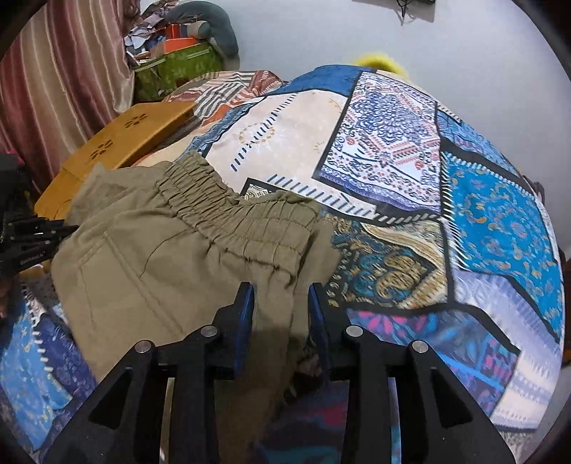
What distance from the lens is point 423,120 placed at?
28.2 centimetres

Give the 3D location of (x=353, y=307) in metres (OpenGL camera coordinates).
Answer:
(0.051, -0.048, -0.140)

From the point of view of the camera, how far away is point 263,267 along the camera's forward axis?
0.421 ft

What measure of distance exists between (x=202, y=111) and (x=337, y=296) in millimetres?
659

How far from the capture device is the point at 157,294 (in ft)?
0.399

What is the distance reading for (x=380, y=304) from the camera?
13.1 cm

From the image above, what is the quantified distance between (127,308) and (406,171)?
0.330m

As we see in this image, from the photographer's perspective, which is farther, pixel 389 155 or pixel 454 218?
pixel 389 155

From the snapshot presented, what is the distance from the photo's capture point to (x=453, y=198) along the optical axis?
212mm

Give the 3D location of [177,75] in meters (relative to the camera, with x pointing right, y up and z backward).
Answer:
(-0.583, 0.928, -0.907)

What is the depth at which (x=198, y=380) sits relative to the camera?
0.052 metres

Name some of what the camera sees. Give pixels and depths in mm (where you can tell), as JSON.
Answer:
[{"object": "striped curtain", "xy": [64, 79]}, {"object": "pants", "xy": [161, 271], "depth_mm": 129}]

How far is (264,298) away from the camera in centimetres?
11.7

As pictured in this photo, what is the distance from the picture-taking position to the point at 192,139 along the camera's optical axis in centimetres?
36.8

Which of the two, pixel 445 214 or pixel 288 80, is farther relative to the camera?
pixel 288 80

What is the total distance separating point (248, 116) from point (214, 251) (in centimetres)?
28.8

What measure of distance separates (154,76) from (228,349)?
4.974ft

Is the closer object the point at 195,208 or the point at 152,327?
the point at 152,327
